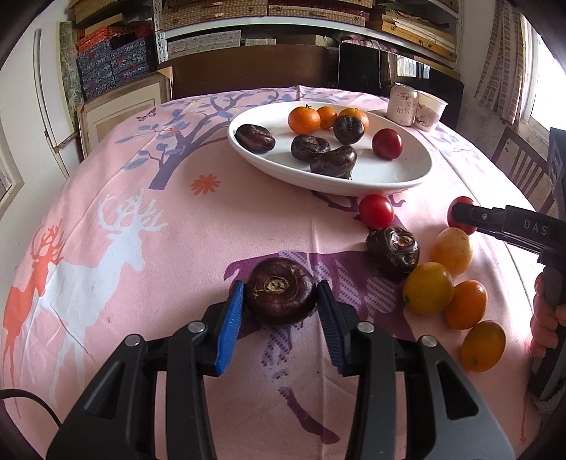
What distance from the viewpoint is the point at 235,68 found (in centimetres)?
86.2

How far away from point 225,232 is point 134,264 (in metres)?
0.08

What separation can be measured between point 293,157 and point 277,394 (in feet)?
0.71

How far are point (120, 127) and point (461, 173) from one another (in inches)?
28.01

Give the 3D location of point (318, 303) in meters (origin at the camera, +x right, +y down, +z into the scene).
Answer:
(0.020, 0.037, 0.109)

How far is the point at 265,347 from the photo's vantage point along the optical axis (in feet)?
0.38

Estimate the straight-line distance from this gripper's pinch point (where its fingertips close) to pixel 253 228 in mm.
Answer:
64

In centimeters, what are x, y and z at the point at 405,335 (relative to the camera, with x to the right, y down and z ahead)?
(8.4, 6.9, 11.7)

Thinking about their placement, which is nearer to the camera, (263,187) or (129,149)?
(263,187)

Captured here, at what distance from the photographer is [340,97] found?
0.47 m

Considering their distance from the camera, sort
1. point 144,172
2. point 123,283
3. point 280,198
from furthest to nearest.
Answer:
point 144,172 > point 280,198 > point 123,283

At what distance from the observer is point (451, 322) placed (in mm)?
107

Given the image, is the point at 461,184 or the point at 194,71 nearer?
the point at 461,184

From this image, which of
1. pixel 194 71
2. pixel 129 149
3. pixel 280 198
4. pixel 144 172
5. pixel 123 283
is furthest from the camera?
pixel 194 71

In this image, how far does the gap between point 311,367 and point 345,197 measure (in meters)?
0.15

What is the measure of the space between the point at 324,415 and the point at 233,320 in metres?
0.08

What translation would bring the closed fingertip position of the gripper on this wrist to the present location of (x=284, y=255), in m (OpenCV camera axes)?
(0.003, -0.018, 0.030)

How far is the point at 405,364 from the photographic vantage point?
0.06 metres

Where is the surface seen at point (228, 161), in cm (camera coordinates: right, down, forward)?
(-6.1, -8.3, 24.2)

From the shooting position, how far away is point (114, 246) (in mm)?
157

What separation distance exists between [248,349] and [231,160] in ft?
0.67

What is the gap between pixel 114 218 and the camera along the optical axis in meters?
0.18

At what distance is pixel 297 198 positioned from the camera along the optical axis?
20.1cm

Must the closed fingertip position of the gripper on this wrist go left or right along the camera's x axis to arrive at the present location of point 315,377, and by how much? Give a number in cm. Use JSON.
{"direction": "right", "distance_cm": 2.0}

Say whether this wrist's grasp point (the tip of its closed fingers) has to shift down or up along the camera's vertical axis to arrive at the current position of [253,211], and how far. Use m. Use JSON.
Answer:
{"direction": "up", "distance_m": 0.054}

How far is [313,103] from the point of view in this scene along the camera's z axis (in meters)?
0.32

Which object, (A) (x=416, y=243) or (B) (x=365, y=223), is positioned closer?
(A) (x=416, y=243)
